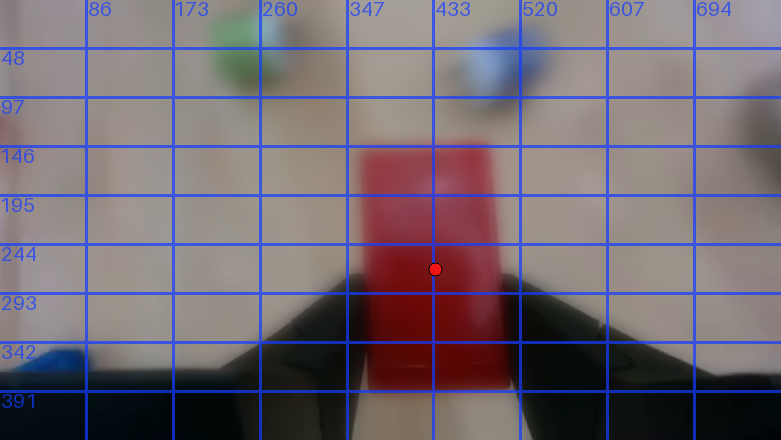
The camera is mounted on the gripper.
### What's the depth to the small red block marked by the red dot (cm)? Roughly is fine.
10

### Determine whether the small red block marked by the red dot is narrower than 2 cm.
No

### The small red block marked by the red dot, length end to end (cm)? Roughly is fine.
6

